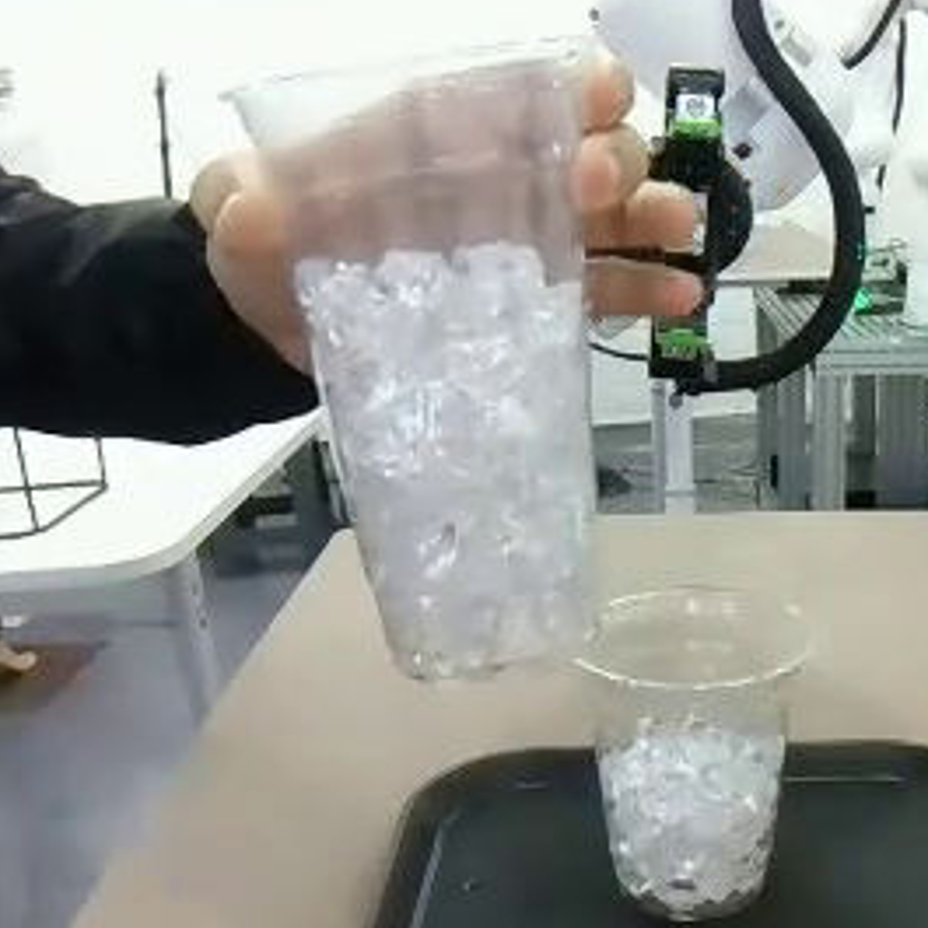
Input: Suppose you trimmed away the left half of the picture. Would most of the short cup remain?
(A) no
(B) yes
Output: (B)
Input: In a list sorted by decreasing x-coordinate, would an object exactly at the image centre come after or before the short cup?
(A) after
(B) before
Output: (A)
